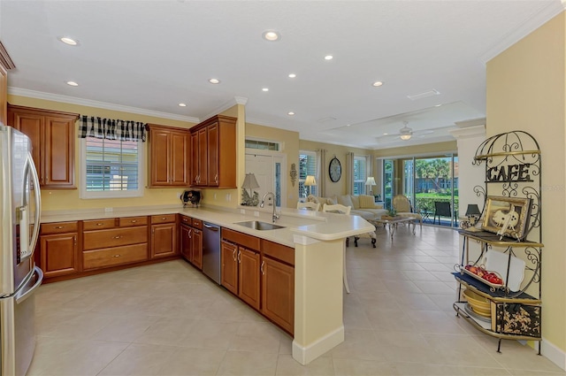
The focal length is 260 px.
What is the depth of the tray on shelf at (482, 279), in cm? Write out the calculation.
Edge pixels: (462, 272), (505, 284)
Real span ≈ 39.3 cm
Apparent span = √((505 - 462)² + (284 - 272)²) = 45 px
Distance = focal length × real span / apparent span = 260 × 39.3 / 45 = 227.1 cm
